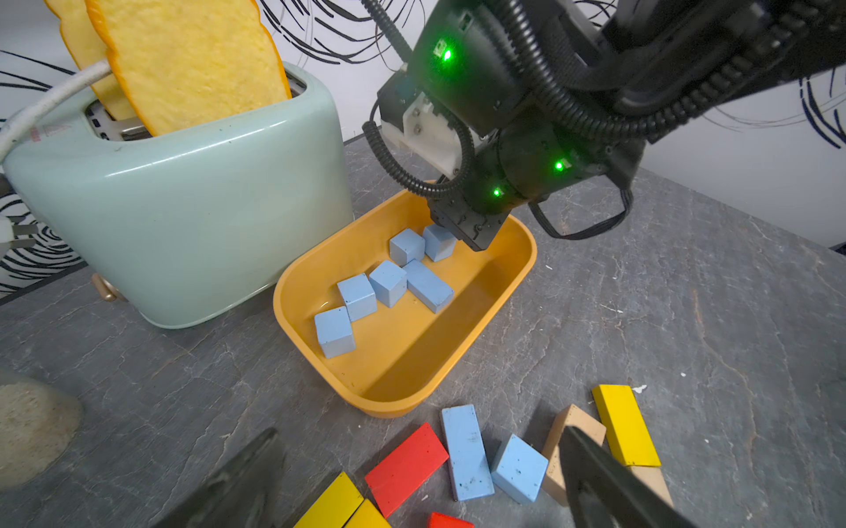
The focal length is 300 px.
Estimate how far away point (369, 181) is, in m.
0.459
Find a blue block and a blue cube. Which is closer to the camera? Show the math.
Blue block: at (468, 460), depth ~ 22.8 cm
Blue cube: at (333, 325), depth ~ 26.9 cm
Comparison: 22.8 < 26.9
Answer: blue block
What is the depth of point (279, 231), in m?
0.282
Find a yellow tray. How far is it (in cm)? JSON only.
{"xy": [412, 343], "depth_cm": 29.6}
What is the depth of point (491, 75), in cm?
14.9
